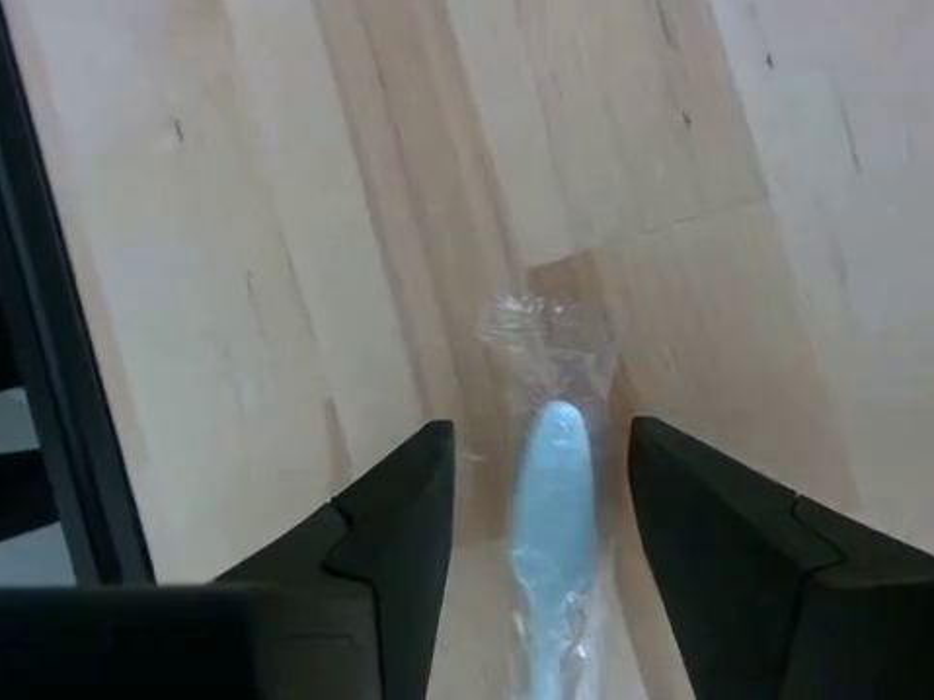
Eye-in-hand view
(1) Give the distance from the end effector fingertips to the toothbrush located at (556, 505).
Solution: 0.009 meters
